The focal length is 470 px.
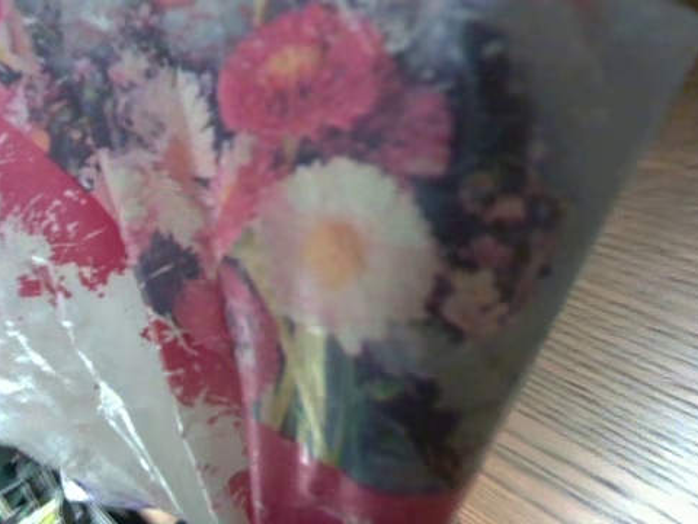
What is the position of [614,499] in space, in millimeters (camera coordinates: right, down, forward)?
(62, 56, 116)

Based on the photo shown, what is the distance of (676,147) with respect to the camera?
8.1cm

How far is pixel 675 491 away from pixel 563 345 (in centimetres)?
3.8

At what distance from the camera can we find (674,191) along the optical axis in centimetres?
8.3

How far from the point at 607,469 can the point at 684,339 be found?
40 mm

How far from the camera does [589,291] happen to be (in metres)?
0.098

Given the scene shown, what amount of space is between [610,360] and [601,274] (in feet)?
0.064

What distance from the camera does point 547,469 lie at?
0.404ft

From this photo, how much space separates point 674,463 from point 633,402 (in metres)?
0.015

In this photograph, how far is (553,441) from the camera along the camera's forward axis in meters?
0.119

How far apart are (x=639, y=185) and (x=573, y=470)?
7.2 cm

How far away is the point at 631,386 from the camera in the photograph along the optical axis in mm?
102

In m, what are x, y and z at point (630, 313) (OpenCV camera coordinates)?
(0.054, 0.010, 0.096)

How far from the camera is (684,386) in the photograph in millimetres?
96

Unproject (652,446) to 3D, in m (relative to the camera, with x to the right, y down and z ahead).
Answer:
(0.064, 0.039, 0.105)

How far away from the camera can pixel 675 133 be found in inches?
3.15

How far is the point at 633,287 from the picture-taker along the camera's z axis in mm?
93
